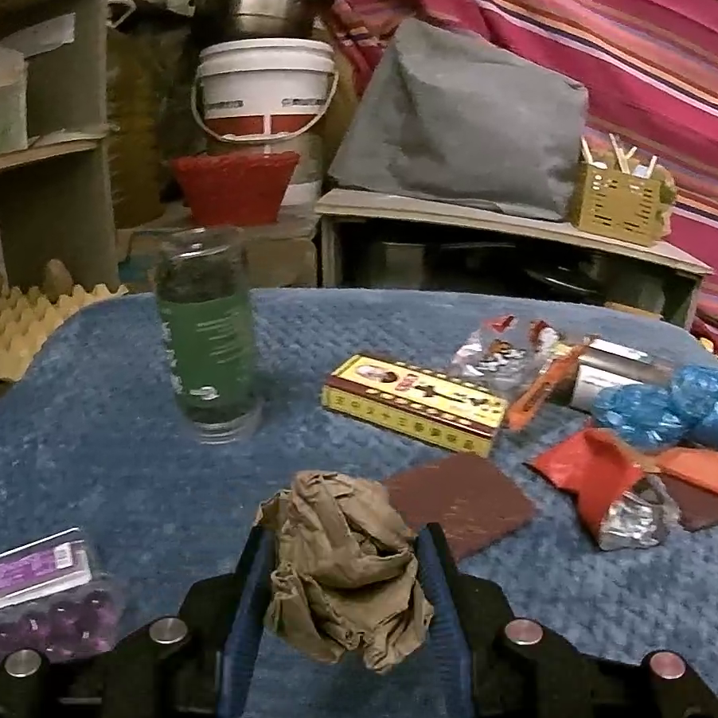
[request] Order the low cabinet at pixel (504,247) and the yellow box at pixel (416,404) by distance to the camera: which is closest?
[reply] yellow box
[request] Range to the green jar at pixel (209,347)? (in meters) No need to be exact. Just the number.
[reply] 0.28
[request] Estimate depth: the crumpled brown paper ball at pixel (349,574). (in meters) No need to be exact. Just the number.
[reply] 0.10
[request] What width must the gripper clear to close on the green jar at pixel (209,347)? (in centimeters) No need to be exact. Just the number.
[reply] 5
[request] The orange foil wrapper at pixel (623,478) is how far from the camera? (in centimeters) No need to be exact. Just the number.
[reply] 23
